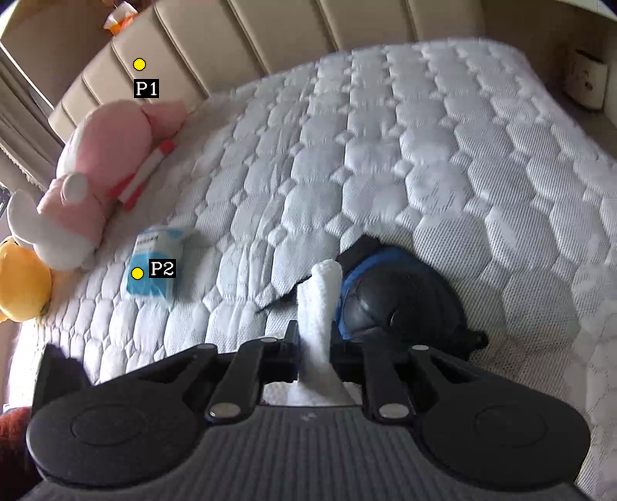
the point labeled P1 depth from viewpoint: 54.9 cm
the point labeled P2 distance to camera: 31.3 cm
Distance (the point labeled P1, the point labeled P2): 66.1 cm
